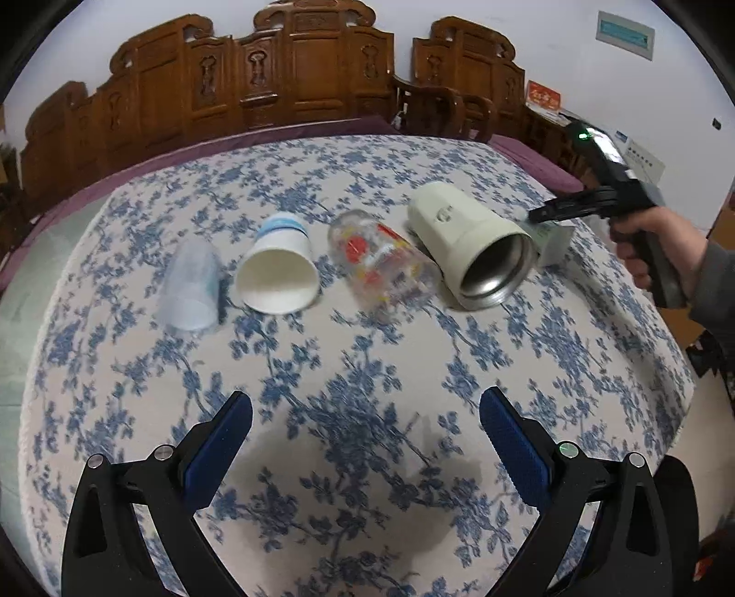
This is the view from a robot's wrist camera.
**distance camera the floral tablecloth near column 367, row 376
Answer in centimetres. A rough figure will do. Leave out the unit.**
22

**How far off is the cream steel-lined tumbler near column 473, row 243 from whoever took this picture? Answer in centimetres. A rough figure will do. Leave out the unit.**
21

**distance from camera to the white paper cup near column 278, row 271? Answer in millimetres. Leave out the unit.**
220

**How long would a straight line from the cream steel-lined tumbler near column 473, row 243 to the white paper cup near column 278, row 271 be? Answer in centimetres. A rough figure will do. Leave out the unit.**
16

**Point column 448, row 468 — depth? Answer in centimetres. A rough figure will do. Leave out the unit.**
18

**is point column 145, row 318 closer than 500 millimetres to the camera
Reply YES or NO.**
YES

